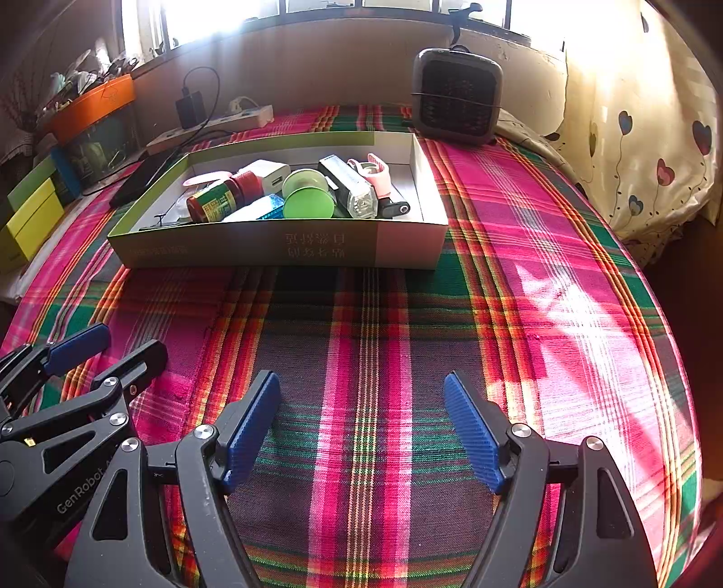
Need to know if the spot at (233, 341) is further from the camera than the spot at (580, 285). (Y/N)
N.
Need to know if the spot at (385, 109) is further from the camera than the spot at (312, 460). (Y/N)
Y.
Need to know if the spot at (297, 382) is further from the camera than the spot at (453, 423). (Y/N)
Y.
Work out how far the spot at (161, 439) is from the camera's viewpoint.
9.8 centimeters.
